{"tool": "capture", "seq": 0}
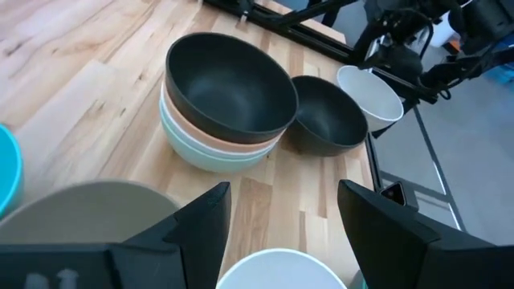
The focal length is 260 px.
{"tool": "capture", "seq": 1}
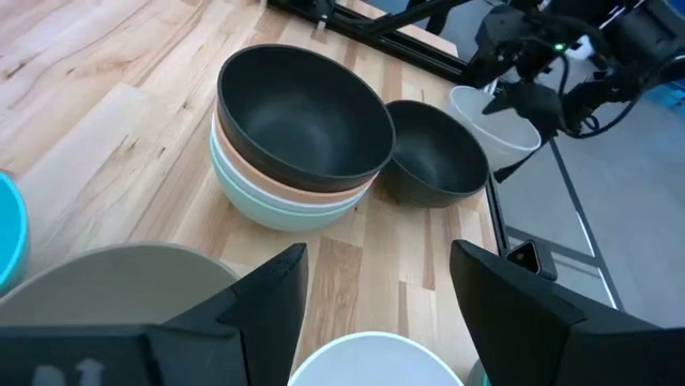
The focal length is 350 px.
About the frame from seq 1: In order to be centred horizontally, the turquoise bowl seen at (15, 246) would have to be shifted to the right.
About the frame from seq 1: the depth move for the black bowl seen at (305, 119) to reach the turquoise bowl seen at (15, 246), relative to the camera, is closer
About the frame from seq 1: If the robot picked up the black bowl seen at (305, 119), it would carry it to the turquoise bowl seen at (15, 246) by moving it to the left in the frame.
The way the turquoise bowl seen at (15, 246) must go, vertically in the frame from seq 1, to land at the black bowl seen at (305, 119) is up.
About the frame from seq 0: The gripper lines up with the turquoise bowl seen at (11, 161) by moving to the left.
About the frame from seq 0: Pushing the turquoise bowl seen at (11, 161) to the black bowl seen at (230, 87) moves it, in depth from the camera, farther
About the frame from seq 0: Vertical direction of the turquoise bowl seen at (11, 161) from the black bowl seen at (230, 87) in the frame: down
